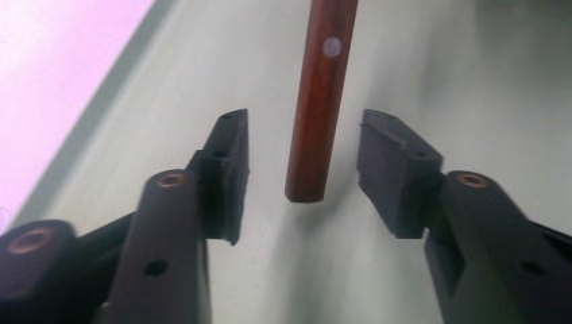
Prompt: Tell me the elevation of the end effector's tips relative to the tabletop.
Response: I'd estimate 3.8 centimeters.

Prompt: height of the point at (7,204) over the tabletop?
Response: It's 0.0 centimeters up.

